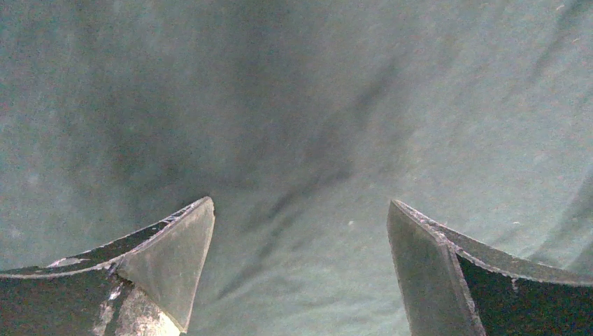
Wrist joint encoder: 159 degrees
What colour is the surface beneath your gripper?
The surface is a dark grey-green.
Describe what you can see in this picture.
Two worn, dark gripper fingers reach in from the bottom corners over a dull, slightly creased surface that looks like cloth.
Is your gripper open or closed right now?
It's open.
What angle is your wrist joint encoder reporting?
The wrist joint encoder reads 159 degrees.
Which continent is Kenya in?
Kenya is in Africa.
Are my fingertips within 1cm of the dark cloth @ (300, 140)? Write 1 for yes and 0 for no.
0
